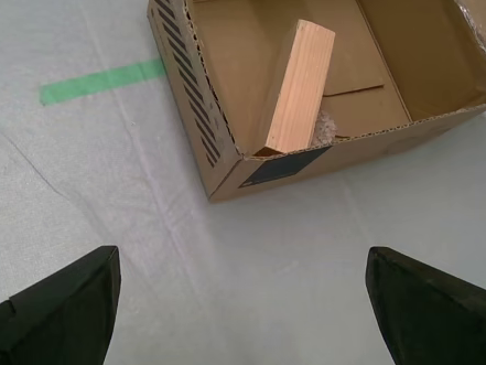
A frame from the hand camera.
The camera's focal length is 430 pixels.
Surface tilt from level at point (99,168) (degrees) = 0
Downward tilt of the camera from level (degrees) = 65
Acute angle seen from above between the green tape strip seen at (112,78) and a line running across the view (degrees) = 24
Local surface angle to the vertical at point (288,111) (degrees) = 86
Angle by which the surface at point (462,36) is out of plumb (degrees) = 2
